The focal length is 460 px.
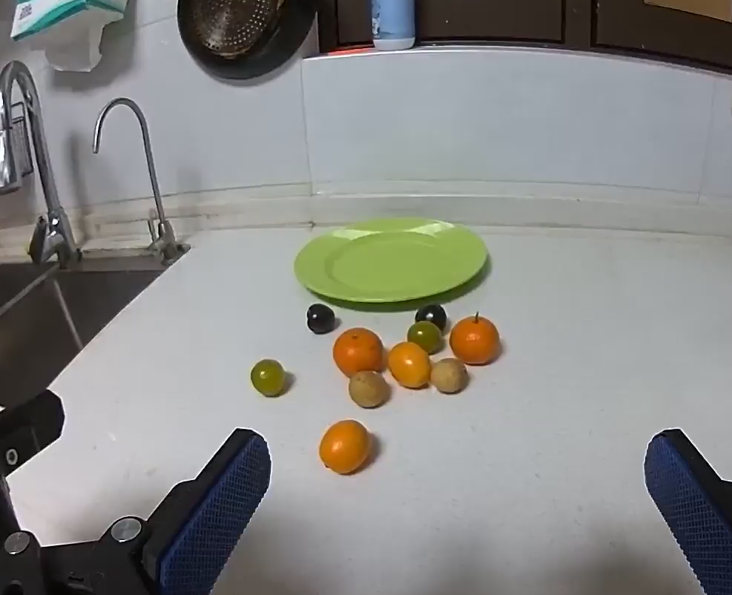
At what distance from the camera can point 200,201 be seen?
69.5 centimetres

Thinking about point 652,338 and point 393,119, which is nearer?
point 652,338

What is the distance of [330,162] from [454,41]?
245 mm

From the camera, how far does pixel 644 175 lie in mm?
529

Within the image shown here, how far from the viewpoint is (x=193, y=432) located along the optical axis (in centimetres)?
31.7

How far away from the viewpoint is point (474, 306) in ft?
1.407

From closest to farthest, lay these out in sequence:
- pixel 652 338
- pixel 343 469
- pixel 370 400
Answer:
pixel 343 469, pixel 370 400, pixel 652 338

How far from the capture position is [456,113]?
1.819ft

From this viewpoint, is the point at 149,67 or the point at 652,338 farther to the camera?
the point at 149,67

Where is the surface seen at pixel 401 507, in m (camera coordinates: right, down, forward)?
(0.017, 0.122, 0.247)

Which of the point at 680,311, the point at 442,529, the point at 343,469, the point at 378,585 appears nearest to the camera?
the point at 378,585

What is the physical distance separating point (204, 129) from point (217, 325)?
1.162 ft

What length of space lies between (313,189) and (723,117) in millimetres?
603

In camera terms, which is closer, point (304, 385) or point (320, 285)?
point (304, 385)

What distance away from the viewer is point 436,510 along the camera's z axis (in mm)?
241

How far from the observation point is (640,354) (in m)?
0.334

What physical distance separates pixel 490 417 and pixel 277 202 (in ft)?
1.558

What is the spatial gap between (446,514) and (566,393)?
0.450 feet

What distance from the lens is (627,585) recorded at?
172 millimetres

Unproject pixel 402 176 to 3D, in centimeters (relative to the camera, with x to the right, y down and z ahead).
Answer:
(4.7, -16.7, 61.4)

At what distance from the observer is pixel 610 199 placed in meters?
0.548

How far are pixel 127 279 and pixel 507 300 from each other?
1.703 ft

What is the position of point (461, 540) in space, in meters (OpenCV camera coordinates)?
(0.047, 0.133, 0.221)
